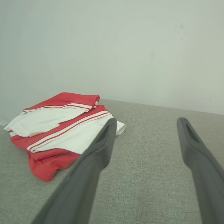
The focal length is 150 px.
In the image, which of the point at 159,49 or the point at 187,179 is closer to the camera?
the point at 187,179

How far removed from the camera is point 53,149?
24.5 cm

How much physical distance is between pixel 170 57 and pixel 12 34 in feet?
2.007

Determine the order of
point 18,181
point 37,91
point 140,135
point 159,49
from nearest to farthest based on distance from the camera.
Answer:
1. point 18,181
2. point 140,135
3. point 159,49
4. point 37,91

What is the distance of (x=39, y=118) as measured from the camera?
0.328 metres

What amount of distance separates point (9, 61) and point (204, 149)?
32.51 inches

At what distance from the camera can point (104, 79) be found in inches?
25.27

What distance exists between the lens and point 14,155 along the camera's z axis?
287 mm

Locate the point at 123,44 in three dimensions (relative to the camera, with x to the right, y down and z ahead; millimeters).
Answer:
(46, -251, 567)

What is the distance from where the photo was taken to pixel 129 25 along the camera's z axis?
1.765 feet

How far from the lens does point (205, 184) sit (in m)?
0.056

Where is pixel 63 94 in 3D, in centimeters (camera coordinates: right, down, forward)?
(-11.2, -4.1, 39.2)

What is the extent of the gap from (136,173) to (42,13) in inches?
25.42

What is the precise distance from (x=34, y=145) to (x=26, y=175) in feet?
0.150

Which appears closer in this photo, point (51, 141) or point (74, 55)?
point (51, 141)

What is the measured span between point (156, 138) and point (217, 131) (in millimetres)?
161

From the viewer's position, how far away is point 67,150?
0.787 feet

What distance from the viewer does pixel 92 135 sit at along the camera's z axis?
0.264m

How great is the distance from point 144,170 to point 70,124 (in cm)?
17.0

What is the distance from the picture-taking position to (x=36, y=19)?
2.012 feet

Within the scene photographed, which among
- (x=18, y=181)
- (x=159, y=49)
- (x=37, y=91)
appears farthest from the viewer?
(x=37, y=91)

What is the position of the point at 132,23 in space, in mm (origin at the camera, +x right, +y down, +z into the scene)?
(72, -310, 533)

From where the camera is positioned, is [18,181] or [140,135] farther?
[140,135]
